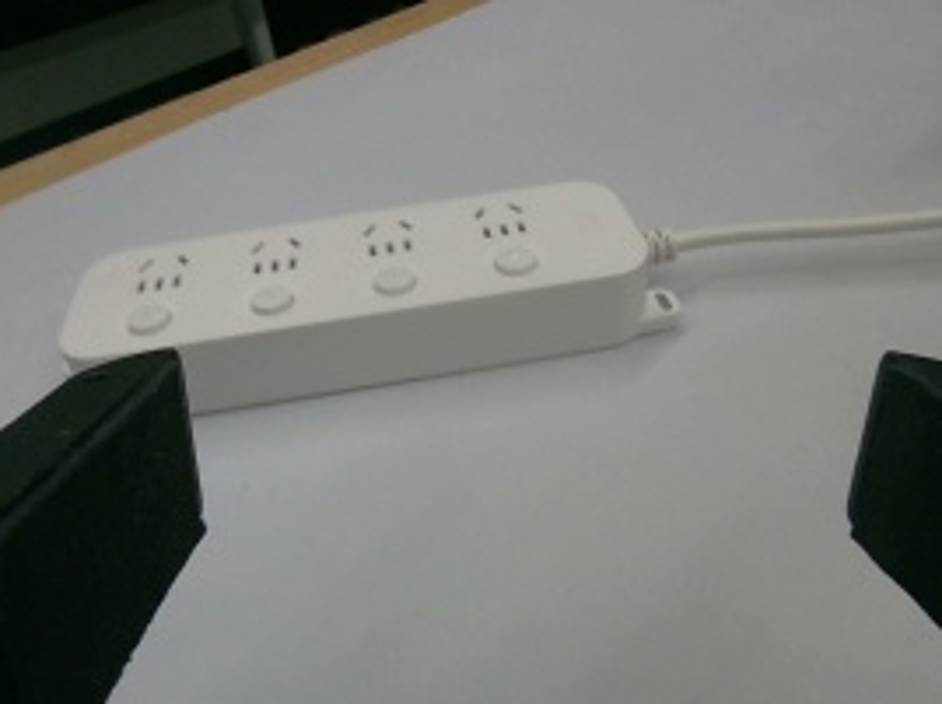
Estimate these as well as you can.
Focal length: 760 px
What is the longest measurement of the power strip in mm? A rough figure will do. approximately 199 millimeters
What depth does the camera see the power strip at in mm? A rough figure will do. approximately 258 millimeters
